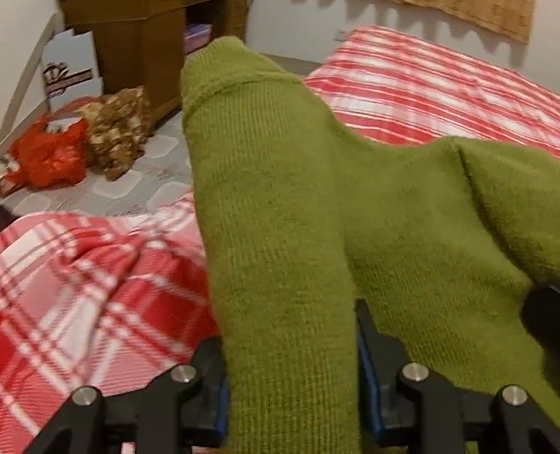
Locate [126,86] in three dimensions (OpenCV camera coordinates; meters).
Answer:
(-0.743, -0.669, 1.397)

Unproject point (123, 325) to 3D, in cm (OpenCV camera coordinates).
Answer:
(-11.0, 6.9, 21.0)

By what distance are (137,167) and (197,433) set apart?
4.772ft

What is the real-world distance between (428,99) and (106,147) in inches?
47.79

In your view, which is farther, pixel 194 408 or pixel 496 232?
pixel 496 232

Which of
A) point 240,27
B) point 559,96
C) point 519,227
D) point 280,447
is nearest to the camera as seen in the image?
point 280,447

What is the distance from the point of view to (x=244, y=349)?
8.6 cm

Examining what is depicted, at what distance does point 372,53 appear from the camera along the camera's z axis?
0.814 meters

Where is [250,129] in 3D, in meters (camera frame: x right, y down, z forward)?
(-0.012, -0.037, 0.126)

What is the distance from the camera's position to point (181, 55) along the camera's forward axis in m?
1.507

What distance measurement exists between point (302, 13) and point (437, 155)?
2.311 metres

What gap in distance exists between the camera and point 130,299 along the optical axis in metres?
0.227

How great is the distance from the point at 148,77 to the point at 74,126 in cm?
41.0

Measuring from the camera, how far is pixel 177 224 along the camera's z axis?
300 millimetres

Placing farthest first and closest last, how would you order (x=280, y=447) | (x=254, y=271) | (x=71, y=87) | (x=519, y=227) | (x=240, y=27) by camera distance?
(x=240, y=27) > (x=71, y=87) > (x=519, y=227) > (x=254, y=271) > (x=280, y=447)

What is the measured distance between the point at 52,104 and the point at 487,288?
6.146 ft

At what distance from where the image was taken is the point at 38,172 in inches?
45.74

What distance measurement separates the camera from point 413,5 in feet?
5.562

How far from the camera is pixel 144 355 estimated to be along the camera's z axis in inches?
7.69

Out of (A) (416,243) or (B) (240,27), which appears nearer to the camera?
(A) (416,243)

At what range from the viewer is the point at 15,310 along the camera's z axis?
19.5 centimetres

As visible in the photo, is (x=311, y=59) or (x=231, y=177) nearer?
(x=231, y=177)

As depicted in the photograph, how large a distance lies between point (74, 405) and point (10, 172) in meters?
1.599
